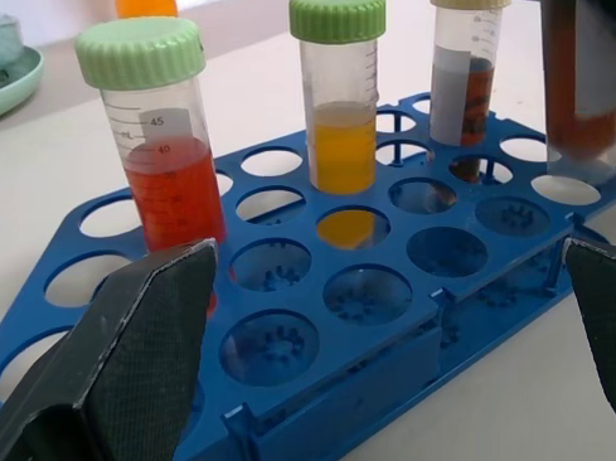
[request] Who is nearer to the camera, the surface at <455, 146> or the surface at <171, 415>?
[reply] The surface at <171, 415>.
[request] Of the surface at <606, 358> and the surface at <350, 284>, which sits deeper in the scene?
[reply] The surface at <350, 284>.
[request] From where this photo was taken, how far away is the surface at <276, 199>? No need to be exact.
[reply] 22 cm.
